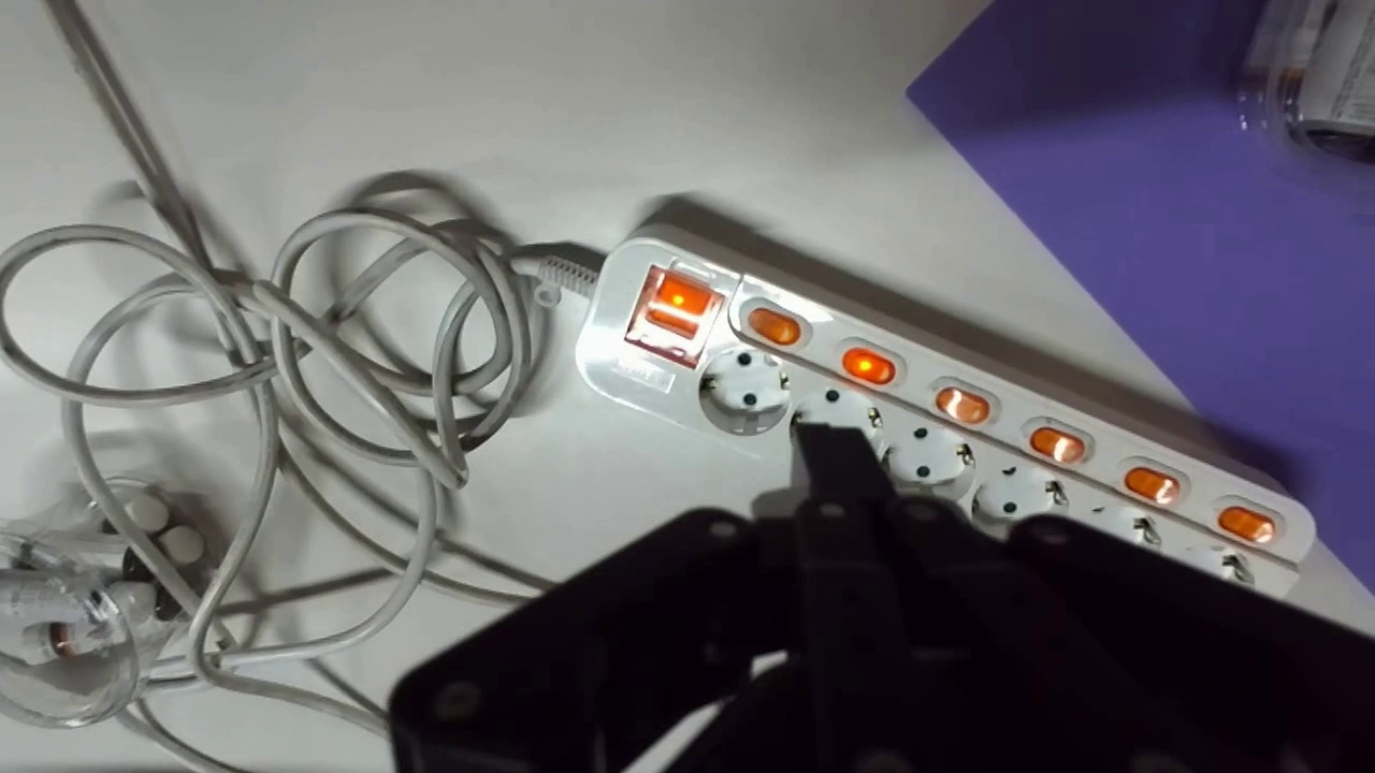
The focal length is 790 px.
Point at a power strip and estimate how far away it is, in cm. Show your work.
Pixel: (916, 389)
Endpoints: (595, 295), (1296, 572)
Size in the image = √((1296 − 595)² + (572 − 295)²) = 754 px
Actual size ≈ 31.1 cm
Depth = focal length × actual size ÷ size in the image = 790 × 31.1 ÷ 754 = 32.6 cm
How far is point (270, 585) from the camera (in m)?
0.459
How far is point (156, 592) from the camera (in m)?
0.418
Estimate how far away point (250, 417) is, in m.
0.418
